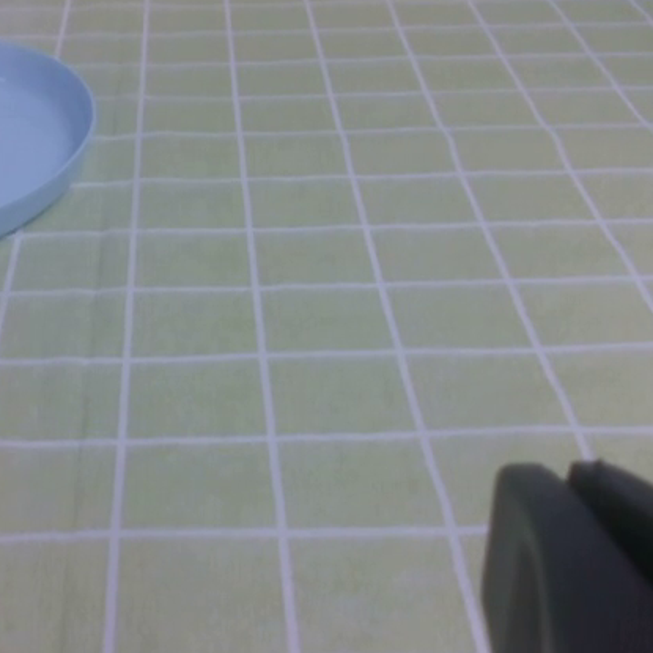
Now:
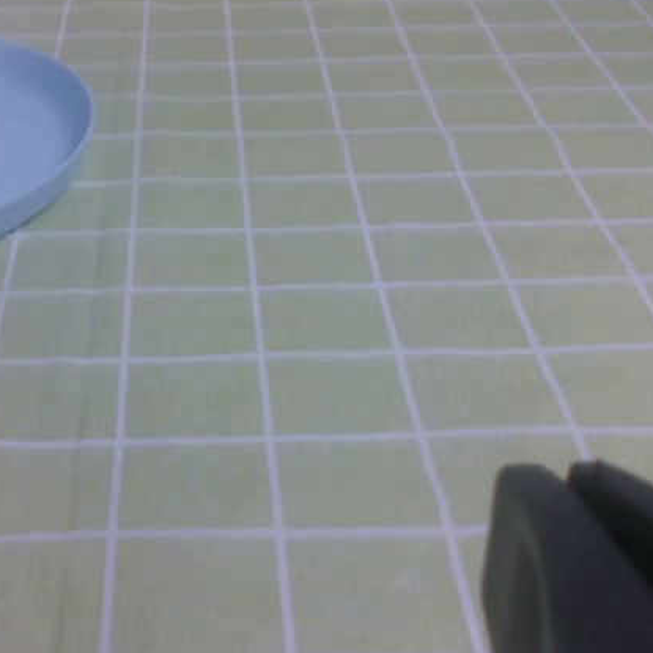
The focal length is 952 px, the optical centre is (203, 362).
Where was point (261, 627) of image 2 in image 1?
[265, 626]
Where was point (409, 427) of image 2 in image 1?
[411, 426]
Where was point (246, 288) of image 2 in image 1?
[247, 289]
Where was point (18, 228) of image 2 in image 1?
[19, 229]
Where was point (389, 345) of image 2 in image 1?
[390, 345]
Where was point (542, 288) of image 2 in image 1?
[543, 288]
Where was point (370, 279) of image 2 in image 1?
[371, 279]
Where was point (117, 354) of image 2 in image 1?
[119, 355]
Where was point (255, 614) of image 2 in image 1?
[258, 614]
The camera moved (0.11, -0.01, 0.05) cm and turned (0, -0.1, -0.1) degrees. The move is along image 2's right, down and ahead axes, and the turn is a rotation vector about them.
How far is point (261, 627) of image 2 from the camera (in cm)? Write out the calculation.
Same point in image 1: (265, 626)
Lens distortion: small
Without the rotation = (265, 626) rotated by (0, 0.1, 0.1) degrees = (266, 626)
Disparity in x = 266 − 261 = 5 px, too small to triangulate
Estimated depth ≈ 25.6 cm
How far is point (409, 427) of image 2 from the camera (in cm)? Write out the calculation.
Same point in image 1: (411, 426)
Lens distortion: small
Without the rotation = (411, 426) rotated by (0, 0.1, 0.1) degrees = (413, 426)
Disparity in x = 413 − 409 = 4 px, too small to triangulate
Estimated depth ≈ 31.1 cm
